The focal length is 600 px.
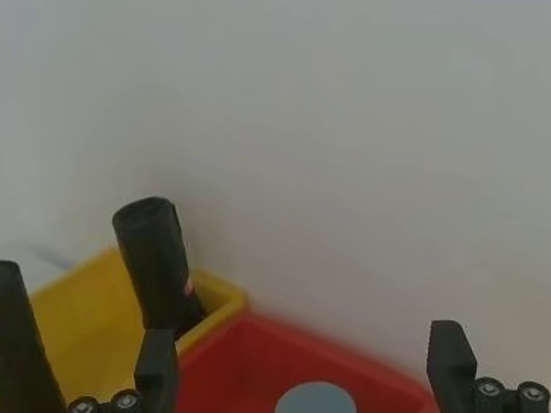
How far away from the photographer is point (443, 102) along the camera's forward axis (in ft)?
1.04

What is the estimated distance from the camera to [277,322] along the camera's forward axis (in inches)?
17.91

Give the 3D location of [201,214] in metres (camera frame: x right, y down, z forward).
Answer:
(-0.062, 0.007, 0.502)

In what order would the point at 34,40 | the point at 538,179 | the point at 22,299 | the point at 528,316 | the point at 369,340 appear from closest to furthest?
the point at 538,179, the point at 528,316, the point at 22,299, the point at 369,340, the point at 34,40

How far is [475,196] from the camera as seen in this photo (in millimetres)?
332

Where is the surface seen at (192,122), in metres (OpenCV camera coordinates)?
(-0.063, -0.064, 0.459)

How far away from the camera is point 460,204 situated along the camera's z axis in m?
0.34

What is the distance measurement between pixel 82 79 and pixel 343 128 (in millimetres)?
269

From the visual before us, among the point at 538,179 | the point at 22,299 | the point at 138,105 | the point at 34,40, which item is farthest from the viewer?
the point at 34,40

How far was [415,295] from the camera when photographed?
1.288 ft

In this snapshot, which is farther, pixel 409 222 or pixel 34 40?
pixel 34 40

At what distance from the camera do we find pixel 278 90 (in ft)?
1.28

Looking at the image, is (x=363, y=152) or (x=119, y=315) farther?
(x=119, y=315)

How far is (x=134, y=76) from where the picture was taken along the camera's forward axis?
1.571 feet

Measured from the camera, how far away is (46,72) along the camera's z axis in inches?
21.91

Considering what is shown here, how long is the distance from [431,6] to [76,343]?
16.90 inches

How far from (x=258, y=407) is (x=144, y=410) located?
334 millimetres

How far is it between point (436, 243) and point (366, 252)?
0.179 ft

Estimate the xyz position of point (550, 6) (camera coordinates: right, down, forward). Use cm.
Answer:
(12.0, -8.7, 26.2)

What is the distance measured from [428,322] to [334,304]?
0.07m

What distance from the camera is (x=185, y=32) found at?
421mm

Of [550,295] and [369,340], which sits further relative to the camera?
[369,340]

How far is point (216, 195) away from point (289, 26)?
0.530ft
